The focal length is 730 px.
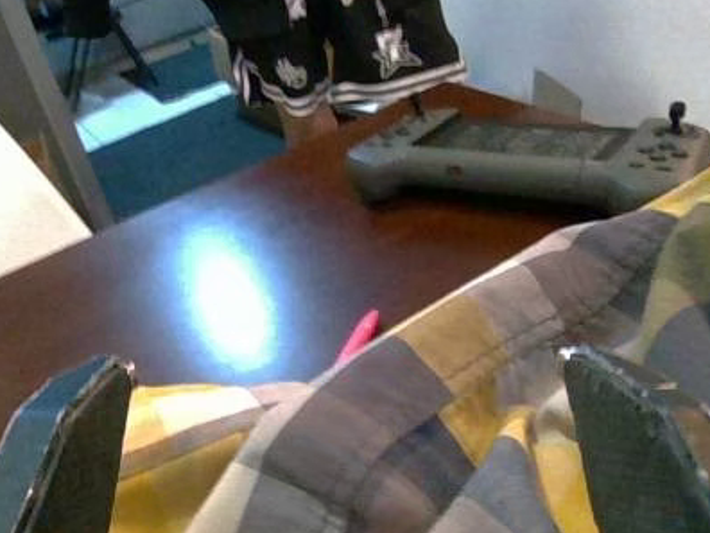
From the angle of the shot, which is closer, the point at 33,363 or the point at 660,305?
the point at 660,305

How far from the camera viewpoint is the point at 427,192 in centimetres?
53.0

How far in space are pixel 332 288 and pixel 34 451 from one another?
14.29 inches

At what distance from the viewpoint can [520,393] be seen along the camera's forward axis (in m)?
0.260

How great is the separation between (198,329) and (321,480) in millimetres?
214

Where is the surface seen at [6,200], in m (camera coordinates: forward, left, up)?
(1.053, 0.510, 0.097)

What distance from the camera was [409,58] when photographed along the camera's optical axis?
3.904 ft

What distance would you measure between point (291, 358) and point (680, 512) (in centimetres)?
31.5

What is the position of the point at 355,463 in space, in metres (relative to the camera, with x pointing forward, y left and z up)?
(0.237, 0.000, -0.064)

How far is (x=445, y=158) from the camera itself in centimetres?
50.2

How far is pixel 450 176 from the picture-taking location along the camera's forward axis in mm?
502

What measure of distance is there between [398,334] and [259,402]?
5.8 centimetres

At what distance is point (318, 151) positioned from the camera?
0.628 metres

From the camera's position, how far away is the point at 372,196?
535 mm

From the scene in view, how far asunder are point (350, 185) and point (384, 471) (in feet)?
1.161

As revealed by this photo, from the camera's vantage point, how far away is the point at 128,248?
0.538m

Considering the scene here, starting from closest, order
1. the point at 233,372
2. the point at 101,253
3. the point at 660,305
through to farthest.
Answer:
the point at 660,305 → the point at 233,372 → the point at 101,253

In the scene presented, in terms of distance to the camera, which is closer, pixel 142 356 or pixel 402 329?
pixel 402 329

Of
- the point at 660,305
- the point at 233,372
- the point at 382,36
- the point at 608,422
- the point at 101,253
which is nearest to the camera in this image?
the point at 608,422

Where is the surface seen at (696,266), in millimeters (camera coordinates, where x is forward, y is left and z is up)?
(234, -105, 0)

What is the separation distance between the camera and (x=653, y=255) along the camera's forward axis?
27.2 cm

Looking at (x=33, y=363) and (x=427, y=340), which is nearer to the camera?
(x=427, y=340)
